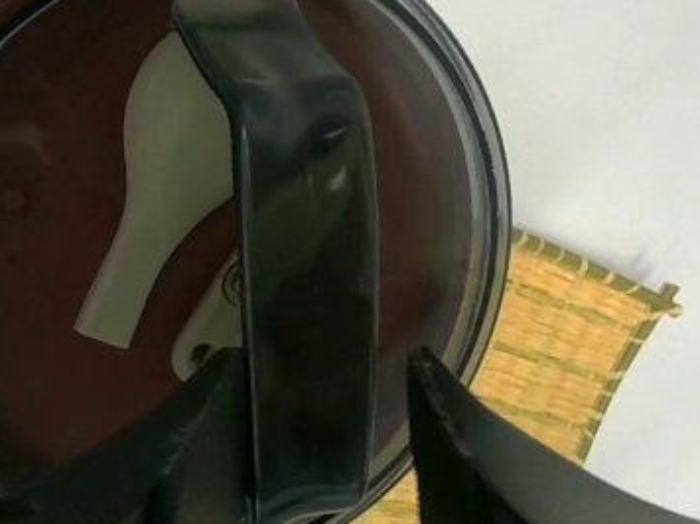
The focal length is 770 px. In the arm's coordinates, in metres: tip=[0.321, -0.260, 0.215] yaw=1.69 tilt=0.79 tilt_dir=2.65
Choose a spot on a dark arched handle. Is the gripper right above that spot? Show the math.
Dark arched handle: at (304, 186)
Going straight down, the gripper lands at: (322, 366)
Gap right in the image ≈ -0.012 m
Gap up in the image ≈ 0.039 m
Image right, in the arm's axes = (cos(yaw), sin(yaw)) = (cos(1.69), sin(1.69)) = (-0.119, 0.993)
Image up, in the arm's axes = (-sin(yaw), cos(yaw)) = (-0.993, -0.119)
Move = gap right × image right + gap up × image up = -0.012 × (-0.119, 0.993) + 0.039 × (-0.993, -0.119) = (-0.037, -0.017) m
Goal = tip + move = (0.321, -0.260) + (-0.037, -0.017) = (0.284, -0.277) m
Length of the move = √((-0.037)² + (-0.017)²) = 0.041 m
Lined up (within 0.02 m)? 0.041 ≥ 0.02, so no
